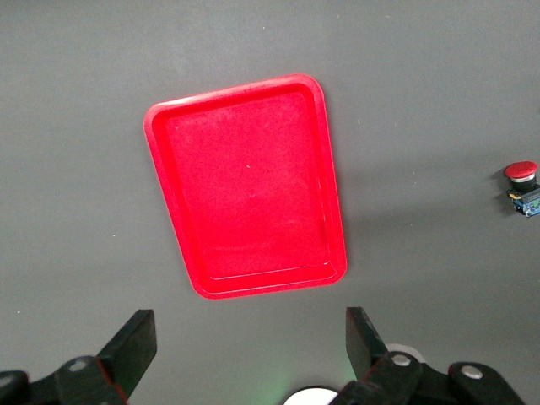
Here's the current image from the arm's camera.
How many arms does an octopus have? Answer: An octopus has eight arms.
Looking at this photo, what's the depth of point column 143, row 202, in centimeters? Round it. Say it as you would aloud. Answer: fifty-four centimetres
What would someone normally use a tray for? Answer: Holding or carrying things
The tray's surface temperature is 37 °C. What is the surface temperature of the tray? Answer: 37 °C
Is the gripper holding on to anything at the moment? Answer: No, the gripper doesn't appear to be holding anything.
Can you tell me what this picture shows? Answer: A bright, empty, shallow container lies on a plain grey surface, with dark gripper parts along the bottom edge and a small push button at the right.
